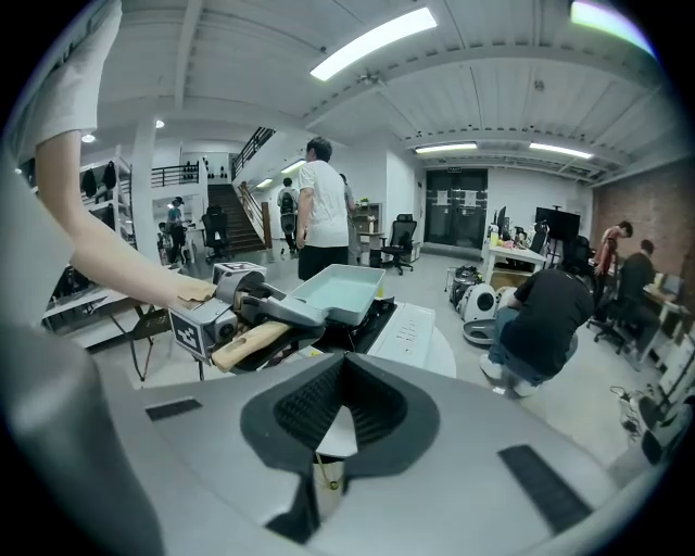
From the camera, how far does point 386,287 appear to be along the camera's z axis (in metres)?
2.36

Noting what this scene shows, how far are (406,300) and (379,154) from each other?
2784 mm

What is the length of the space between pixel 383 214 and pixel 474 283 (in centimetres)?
206.3

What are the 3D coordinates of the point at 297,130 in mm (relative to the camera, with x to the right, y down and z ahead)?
(-893, -2527, 2247)

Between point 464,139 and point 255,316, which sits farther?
point 464,139

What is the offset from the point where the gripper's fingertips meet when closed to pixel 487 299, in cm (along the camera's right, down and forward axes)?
(135.3, 17.9, 119.7)

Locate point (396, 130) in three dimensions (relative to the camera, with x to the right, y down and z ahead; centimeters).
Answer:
(98.0, -290.8, 259.4)

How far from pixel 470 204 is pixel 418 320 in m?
5.09

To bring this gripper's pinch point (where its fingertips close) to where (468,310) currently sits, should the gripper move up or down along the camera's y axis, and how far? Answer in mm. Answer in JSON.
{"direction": "down", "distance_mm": 291}

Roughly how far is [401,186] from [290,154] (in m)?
2.96

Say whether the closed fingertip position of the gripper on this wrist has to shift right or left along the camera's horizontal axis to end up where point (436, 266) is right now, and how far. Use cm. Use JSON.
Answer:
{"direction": "right", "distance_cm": 190.0}

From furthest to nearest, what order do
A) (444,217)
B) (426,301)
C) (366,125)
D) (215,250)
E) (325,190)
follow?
(444,217) → (215,250) → (366,125) → (426,301) → (325,190)

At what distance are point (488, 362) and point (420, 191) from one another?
4533 millimetres

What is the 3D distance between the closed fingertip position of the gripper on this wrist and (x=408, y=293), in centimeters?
221.4

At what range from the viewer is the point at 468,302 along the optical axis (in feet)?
4.63

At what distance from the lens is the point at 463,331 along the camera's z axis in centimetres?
125.6

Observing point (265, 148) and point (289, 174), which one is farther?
point (289, 174)

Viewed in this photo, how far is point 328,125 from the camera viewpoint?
8.025 feet

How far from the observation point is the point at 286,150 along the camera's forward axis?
3330mm

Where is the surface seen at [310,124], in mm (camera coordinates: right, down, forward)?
(-646, -2563, 2159)

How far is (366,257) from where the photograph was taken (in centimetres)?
318.0

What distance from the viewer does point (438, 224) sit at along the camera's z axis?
4.45m

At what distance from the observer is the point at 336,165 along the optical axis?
11.241ft

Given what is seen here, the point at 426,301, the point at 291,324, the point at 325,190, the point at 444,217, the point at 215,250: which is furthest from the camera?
the point at 444,217

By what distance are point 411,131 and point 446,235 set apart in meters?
2.97

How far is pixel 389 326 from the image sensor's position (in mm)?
312

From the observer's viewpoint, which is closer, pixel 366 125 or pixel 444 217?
pixel 366 125
